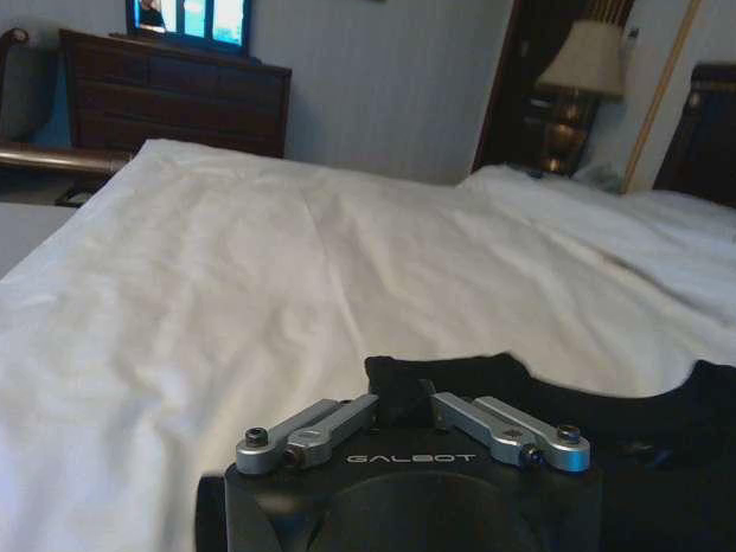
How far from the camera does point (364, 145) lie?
11.444 feet

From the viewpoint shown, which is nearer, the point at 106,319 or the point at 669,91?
the point at 106,319

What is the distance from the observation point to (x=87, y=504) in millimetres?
300

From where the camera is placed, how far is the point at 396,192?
1.326m

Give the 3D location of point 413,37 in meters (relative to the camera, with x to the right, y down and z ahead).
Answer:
(0.314, -1.663, 3.260)

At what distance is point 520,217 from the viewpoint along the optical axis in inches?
54.89

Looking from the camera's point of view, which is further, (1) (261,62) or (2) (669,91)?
(1) (261,62)

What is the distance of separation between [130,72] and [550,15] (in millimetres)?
2691

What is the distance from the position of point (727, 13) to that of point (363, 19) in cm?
203.9

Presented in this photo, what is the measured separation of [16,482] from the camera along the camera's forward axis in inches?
12.01

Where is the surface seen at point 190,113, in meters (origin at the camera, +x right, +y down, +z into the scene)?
(-0.998, -0.916, 2.636)

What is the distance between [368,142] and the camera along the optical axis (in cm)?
349.2

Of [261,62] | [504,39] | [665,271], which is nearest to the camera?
[665,271]

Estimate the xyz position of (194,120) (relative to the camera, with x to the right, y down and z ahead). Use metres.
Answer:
(-0.979, -0.882, 2.657)

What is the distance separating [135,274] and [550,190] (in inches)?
46.09

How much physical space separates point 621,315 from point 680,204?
4.242 ft

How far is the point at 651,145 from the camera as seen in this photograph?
220.2cm

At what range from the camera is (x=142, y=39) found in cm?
263.6

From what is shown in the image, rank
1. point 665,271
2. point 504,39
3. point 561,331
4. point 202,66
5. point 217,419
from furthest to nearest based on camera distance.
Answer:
point 504,39, point 202,66, point 665,271, point 561,331, point 217,419

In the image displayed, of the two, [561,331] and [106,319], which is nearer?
[106,319]

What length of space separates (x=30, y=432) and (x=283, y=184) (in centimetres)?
86.7

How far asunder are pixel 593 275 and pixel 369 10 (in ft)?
9.489

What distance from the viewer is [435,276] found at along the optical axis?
0.765 meters
